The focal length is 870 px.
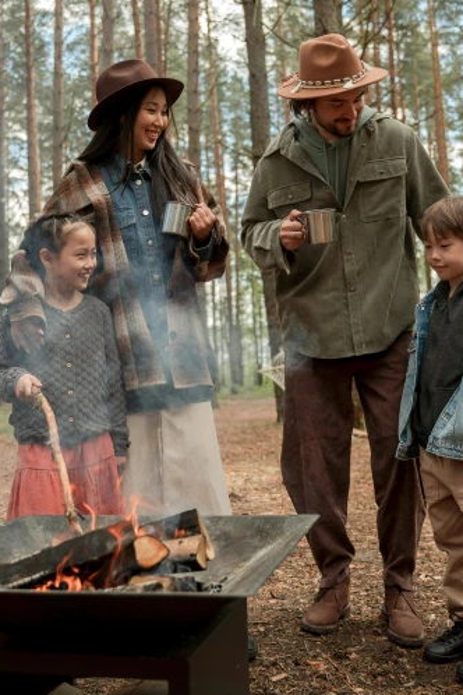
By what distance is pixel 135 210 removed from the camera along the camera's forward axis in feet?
10.3

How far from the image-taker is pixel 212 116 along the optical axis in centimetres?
2364

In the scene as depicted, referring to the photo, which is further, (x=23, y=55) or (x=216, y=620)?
(x=23, y=55)

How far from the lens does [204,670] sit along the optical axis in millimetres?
1994

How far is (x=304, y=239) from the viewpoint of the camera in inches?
123

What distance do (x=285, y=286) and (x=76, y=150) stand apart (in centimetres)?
2385

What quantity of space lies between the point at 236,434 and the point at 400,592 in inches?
341

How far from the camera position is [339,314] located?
3348 mm

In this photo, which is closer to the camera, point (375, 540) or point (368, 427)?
point (368, 427)

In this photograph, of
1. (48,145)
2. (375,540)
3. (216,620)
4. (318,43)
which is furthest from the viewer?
(48,145)

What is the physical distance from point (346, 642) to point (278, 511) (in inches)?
100

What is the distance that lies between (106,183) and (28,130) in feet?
50.4

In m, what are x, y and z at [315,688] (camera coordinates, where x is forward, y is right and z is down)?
(3.02, 0.28, 1.14)

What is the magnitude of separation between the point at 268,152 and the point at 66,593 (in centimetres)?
219

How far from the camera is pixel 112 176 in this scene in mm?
3194

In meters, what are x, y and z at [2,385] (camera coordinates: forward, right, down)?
(2.80, -0.73, 0.12)

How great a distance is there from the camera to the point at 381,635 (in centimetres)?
347

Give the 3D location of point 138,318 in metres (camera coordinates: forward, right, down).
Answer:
(3.14, -0.33, -0.10)

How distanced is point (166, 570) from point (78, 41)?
68.8ft

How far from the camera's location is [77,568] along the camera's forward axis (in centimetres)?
216

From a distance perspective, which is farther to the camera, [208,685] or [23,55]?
[23,55]

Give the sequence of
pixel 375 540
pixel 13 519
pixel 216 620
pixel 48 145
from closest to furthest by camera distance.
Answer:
pixel 216 620, pixel 13 519, pixel 375 540, pixel 48 145

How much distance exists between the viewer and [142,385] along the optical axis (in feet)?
10.1
